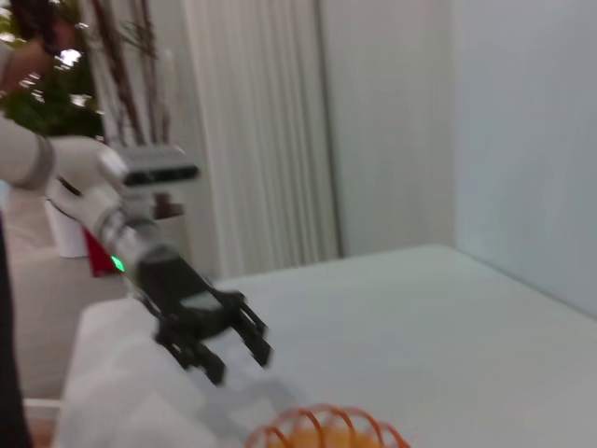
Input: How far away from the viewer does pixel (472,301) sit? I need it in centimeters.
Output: about 72.3 centimeters
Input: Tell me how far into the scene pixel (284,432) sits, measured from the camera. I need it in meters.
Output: about 0.458 meters
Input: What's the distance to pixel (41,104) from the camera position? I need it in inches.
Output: about 127.5 inches
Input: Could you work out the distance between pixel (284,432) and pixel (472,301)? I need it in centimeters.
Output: about 35.8 centimeters
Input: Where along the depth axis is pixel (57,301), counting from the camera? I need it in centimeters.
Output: about 287.8 centimeters
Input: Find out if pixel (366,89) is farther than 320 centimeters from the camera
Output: no
